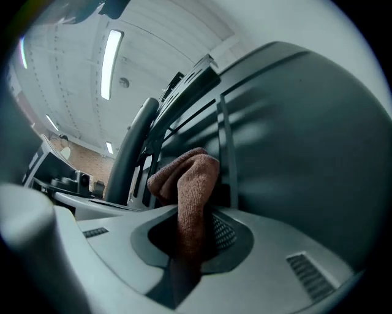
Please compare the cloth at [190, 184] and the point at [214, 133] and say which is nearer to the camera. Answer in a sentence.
When the cloth at [190, 184] and the point at [214, 133] are compared by distance to the camera, the closer is the cloth at [190, 184].
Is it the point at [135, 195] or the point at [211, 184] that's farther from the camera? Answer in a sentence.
Comparing how far the point at [135, 195] and the point at [211, 184] are from the camera, the farther is the point at [135, 195].
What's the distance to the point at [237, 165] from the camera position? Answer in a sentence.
The picture puts the point at [237, 165] at a depth of 0.110 m.
